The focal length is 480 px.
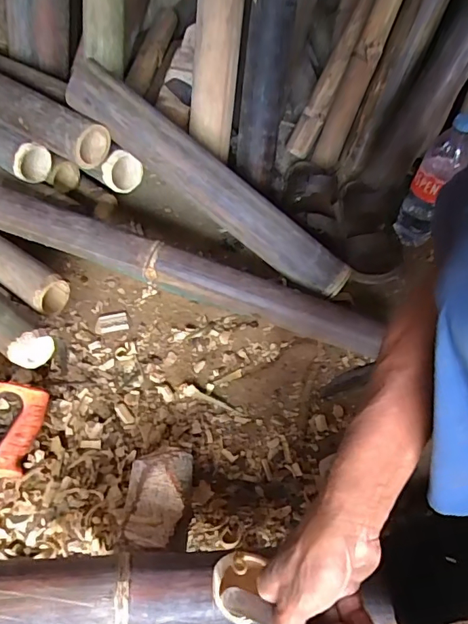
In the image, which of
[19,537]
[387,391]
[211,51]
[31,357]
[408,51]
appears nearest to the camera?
[387,391]

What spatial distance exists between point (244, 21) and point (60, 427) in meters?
0.69

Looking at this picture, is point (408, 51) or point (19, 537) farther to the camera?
point (408, 51)

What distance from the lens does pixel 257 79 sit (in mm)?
792

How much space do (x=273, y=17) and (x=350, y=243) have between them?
14.31 inches

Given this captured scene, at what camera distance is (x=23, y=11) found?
0.95m

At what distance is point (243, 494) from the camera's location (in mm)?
585

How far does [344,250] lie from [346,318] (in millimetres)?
178

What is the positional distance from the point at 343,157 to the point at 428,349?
0.68m

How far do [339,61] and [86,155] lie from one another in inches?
21.42

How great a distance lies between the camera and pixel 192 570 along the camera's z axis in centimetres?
43.2

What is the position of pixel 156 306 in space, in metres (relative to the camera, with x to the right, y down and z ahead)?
(-0.125, -0.008, 0.768)

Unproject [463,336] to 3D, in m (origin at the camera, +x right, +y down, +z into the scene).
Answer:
(0.120, 0.013, 0.249)

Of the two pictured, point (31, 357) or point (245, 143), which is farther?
point (245, 143)

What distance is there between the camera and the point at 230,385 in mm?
685

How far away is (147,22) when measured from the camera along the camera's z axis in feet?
3.74

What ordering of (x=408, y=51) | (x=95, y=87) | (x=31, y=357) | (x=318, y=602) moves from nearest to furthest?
(x=318, y=602)
(x=31, y=357)
(x=95, y=87)
(x=408, y=51)

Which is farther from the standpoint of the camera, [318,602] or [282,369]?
[282,369]

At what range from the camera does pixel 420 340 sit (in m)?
0.40

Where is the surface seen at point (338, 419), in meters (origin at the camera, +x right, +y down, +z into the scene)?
(0.146, 0.152, 0.662)

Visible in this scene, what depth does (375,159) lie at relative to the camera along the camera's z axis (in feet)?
3.05

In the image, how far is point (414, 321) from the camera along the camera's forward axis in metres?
0.40

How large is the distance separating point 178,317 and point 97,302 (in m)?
0.13
